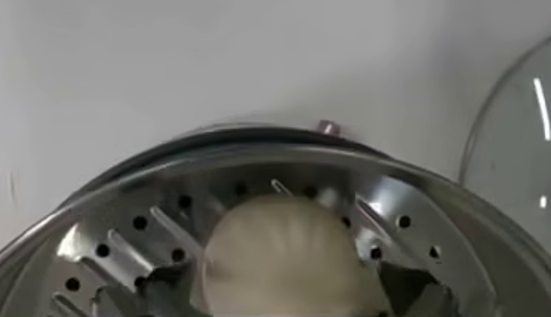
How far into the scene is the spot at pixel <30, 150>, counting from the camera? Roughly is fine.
36 centimetres
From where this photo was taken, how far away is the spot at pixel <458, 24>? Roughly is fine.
40 centimetres
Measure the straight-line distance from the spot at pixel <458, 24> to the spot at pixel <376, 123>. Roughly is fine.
11 centimetres
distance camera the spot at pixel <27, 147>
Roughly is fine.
36 centimetres
